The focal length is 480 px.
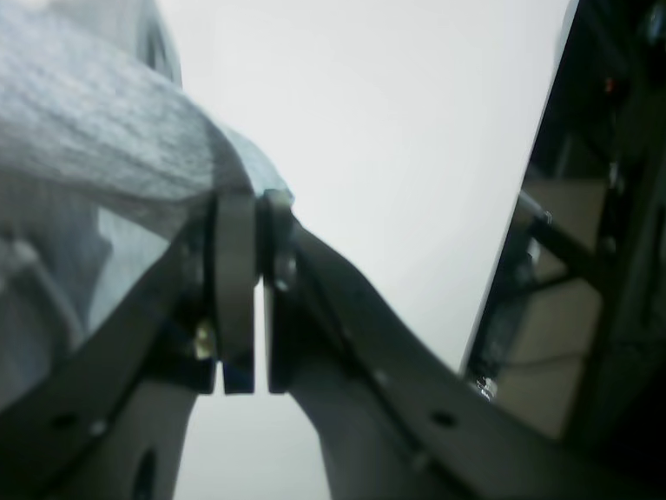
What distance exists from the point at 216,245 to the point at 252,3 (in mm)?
232

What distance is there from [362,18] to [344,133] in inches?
3.06

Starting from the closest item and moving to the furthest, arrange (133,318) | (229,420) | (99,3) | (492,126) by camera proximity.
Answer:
1. (133,318)
2. (99,3)
3. (229,420)
4. (492,126)

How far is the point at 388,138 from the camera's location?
0.359m

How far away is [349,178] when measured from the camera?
0.339 meters

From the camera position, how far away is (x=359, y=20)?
327mm

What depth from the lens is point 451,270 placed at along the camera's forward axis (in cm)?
42.8

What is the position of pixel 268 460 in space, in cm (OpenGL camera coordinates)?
(-4.6, -14.7, -33.0)

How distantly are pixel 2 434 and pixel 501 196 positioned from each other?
0.459m

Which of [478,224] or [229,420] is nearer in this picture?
[229,420]

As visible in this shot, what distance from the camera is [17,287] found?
0.648 ft

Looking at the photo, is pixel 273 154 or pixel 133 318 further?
pixel 273 154

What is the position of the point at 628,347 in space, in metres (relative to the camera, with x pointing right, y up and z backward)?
(0.270, -0.090, -0.469)

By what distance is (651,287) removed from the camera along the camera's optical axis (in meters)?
0.494

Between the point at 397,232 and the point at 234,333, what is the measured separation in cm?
29.6

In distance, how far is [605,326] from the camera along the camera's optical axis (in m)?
0.471

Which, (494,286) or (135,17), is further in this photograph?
(494,286)

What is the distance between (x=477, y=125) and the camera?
0.422 m

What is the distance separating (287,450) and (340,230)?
161 millimetres

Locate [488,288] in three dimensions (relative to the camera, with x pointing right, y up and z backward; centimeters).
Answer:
(14.4, -3.6, -46.7)

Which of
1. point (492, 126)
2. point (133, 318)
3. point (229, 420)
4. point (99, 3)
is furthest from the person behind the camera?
point (492, 126)

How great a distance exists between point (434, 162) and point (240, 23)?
19.2cm

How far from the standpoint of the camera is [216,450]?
0.988ft
